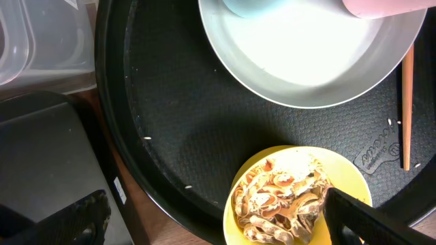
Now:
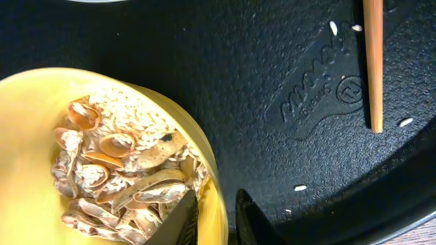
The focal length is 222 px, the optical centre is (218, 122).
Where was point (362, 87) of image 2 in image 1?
[399, 148]
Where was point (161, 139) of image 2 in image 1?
[308, 175]
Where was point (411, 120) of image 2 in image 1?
[419, 164]
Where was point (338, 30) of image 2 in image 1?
[391, 122]
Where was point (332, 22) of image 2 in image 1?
[388, 119]
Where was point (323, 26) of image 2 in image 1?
[385, 120]
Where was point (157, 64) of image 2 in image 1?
[301, 132]
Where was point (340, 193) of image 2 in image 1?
[387, 202]
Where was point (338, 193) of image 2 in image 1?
[386, 202]
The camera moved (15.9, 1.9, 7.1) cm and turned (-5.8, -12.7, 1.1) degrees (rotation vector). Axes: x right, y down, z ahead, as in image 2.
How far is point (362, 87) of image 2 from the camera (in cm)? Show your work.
Same point in image 1: (399, 148)
Lens distortion: small
Corrected for the turn = (399, 148) rotated by (5.8, 12.7, -1.1) degrees = (500, 124)
Disparity in x = 500 − 362 = 138 px
Pixels from centre = 500 − 218 = 282 px
Depth = (focal length × move right − pixels from centre × move ahead) / disparity = (222 × 15.9 − 282 × 7.1) / 138 = (3529.8 − 2002.2) / 138 = 1527.6 / 138 = 11.1 cm
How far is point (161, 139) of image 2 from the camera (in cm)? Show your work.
Same point in image 1: (308, 175)
Lens distortion: small
Corrected for the turn = (308, 175) rotated by (5.8, 12.7, -1.1) degrees = (370, 154)
Disparity in x = 370 − 161 = 209 px
Pixels from centre = 370 − 218 = 152 px
Depth = (focal length × move right − pixels from centre × move ahead) / disparity = (222 × 15.9 − 152 × 7.1) / 209 = (3529.8 − 1079.2) / 209 = 2450.6 / 209 = 11.7 cm
